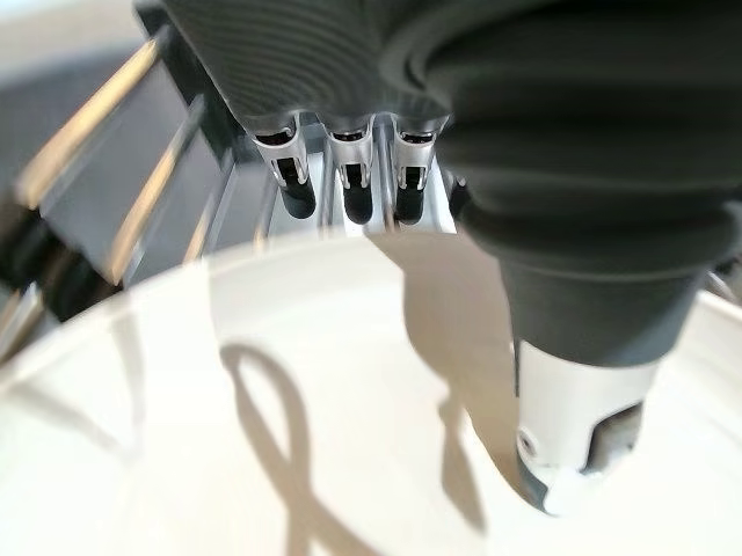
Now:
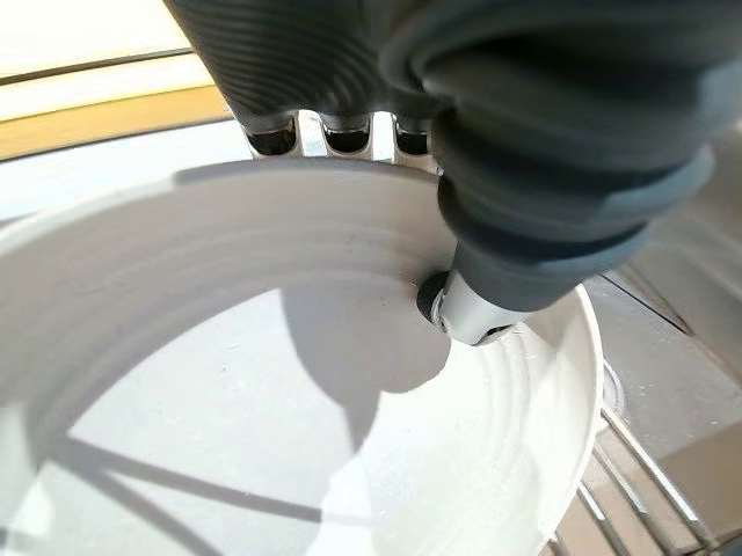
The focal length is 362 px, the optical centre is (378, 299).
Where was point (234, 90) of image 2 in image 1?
on the gripper
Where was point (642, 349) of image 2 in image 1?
out of view
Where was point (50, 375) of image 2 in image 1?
out of view
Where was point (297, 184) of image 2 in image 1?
moved
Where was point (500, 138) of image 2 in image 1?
on the gripper
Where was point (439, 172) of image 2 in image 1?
moved
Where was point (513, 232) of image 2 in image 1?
on the gripper
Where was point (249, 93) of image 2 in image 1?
on the gripper
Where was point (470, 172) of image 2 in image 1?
on the gripper
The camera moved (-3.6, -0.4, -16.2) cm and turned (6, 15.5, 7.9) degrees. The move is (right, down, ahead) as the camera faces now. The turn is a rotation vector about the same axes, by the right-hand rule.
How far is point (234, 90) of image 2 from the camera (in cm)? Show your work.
Match in image 1: it moves with the camera, so can't triangulate
Estimated depth ~ 7.2 cm
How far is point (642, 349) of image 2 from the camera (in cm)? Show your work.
Match in image 1: out of view, so can't triangulate
Estimated depth ~ 39.1 cm
